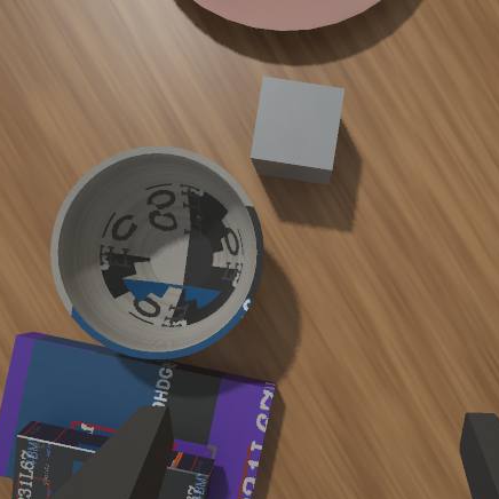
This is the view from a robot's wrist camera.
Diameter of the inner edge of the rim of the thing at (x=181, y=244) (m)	0.077
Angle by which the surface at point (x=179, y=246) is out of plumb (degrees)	90
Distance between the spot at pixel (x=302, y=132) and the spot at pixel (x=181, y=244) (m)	0.078
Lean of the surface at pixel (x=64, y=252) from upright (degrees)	9
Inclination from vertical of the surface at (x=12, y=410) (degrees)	90
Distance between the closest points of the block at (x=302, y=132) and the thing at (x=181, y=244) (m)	0.013
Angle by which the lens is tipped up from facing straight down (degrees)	6
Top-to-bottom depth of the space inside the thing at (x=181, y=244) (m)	0.042
